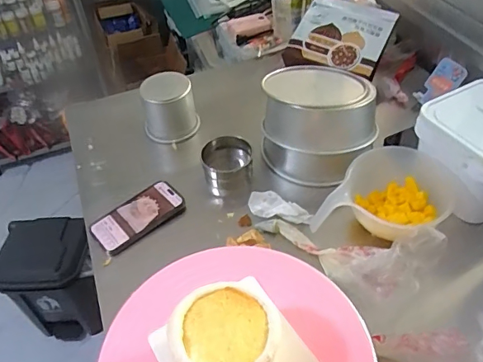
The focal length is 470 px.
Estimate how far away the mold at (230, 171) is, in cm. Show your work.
Edges: (226, 135), (226, 198)
Actual size: about 11.4 cm
Size in pixels = 198 - 135 = 63 px
Depth = focal length * actual size / size in pixels = 470 * 11.4 / 63 = 85.0 cm
